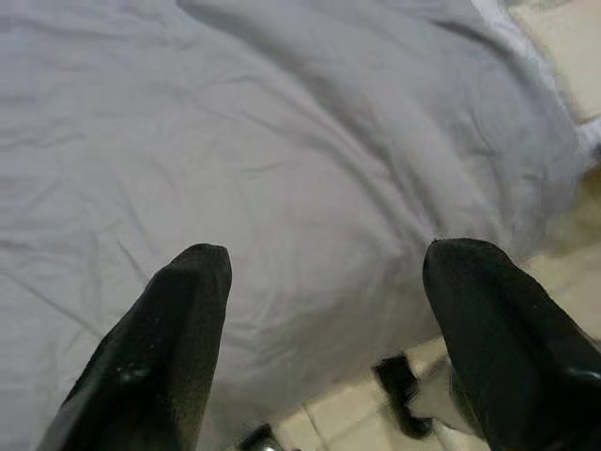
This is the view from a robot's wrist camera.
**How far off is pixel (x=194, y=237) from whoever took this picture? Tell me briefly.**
Roughly 24.9 cm.

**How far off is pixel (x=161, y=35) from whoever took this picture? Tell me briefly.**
Roughly 29.4 cm.

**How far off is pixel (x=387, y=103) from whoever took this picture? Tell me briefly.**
Roughly 29.2 cm.

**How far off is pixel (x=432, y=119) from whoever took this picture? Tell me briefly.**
Roughly 29.8 cm.

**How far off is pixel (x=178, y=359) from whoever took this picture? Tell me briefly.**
Roughly 6.1 cm.

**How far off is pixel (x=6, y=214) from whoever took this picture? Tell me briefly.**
Roughly 22.6 cm.

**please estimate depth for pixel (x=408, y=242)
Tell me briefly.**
About 27.9 cm.

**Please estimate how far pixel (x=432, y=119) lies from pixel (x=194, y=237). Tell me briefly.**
20.0 cm or so.

